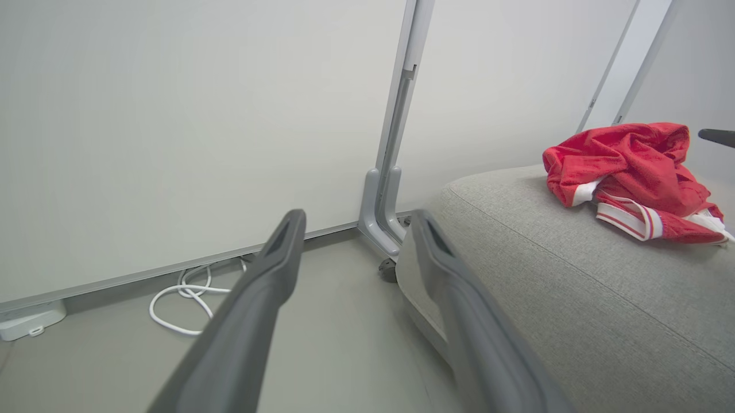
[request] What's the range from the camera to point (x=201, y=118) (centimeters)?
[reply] 47.3 cm
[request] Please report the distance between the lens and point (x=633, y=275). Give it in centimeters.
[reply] 29.5 cm
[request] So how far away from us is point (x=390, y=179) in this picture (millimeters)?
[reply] 794 mm
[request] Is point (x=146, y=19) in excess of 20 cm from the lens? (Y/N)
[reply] Y
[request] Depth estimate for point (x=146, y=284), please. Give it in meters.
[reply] 0.600 m
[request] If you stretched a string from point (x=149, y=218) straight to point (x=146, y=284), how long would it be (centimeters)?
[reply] 20.4 cm
